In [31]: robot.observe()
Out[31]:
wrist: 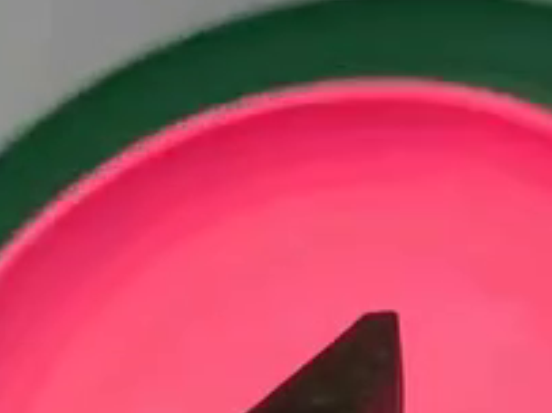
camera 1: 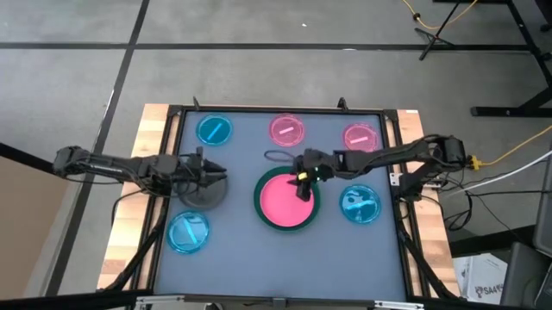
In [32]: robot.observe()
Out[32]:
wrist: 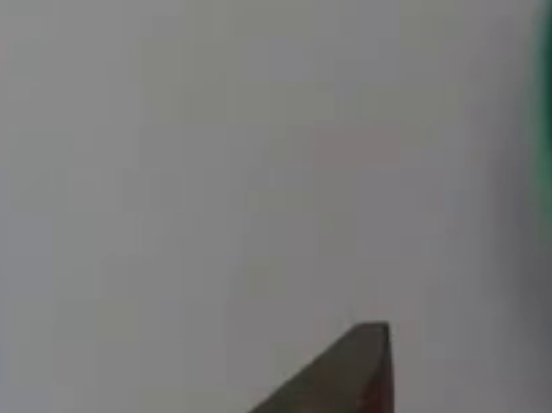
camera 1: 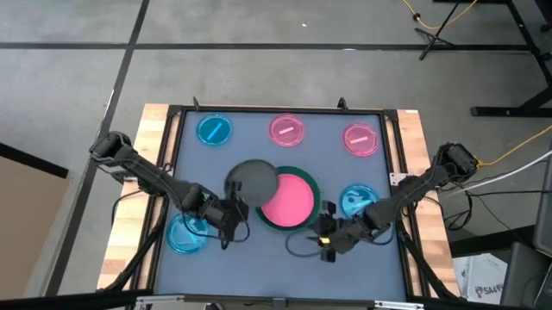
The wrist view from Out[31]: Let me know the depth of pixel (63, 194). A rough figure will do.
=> 230 mm
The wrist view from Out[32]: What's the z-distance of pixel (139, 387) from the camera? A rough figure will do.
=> 237 mm
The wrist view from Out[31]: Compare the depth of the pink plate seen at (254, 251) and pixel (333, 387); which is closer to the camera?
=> pixel (333, 387)
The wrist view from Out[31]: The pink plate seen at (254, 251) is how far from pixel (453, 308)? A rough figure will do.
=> 49 mm
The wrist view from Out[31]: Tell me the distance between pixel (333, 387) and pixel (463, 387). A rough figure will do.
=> 121 mm
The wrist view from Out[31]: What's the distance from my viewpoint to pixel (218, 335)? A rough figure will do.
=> 212 mm
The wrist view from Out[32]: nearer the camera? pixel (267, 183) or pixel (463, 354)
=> pixel (463, 354)
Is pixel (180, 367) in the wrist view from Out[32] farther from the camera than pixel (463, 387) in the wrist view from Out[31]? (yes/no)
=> yes
